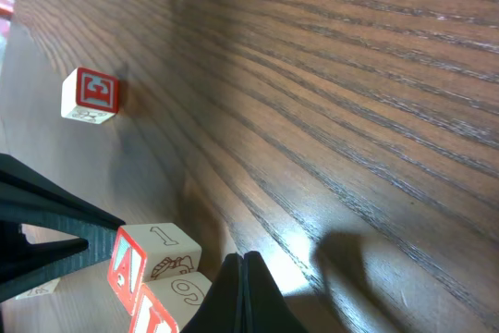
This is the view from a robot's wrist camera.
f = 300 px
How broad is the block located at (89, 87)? Just about 0.040 metres.
